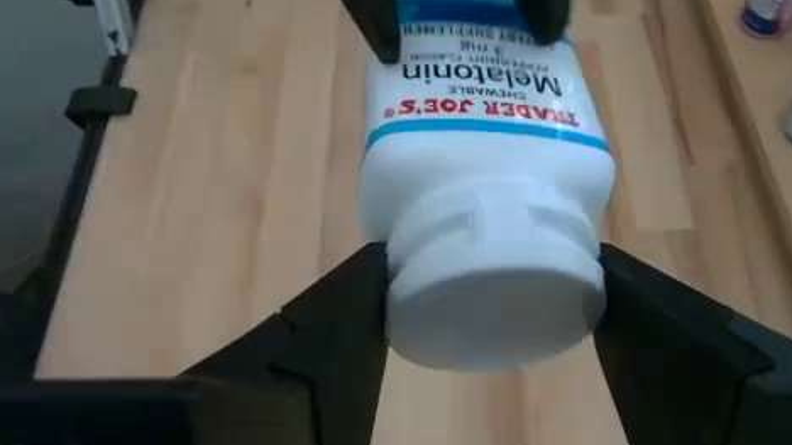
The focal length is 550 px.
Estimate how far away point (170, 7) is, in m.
0.531
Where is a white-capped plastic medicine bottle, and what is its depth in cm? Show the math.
Position in the image: (489, 168)
Opposite edges: (363, 171), (609, 186)
Size in the image = sqrt((609 - 363)^2 + (186 - 171)^2) = 246 px
Physical size ≈ 4.5 cm
Distance from the camera = focal length * physical size / size in the image = 550 * 4.5 / 246 = 10.1 cm
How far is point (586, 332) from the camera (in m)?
0.094
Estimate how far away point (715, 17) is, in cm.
42.4
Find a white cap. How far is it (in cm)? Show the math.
Position in the image: (498, 285)
Opposite edges: (395, 274), (603, 274)
Size in the image = 603 - 395 = 208 px
Physical size ≈ 3.4 cm
Distance from the camera = focal length * physical size / size in the image = 550 * 3.4 / 208 = 9.0 cm
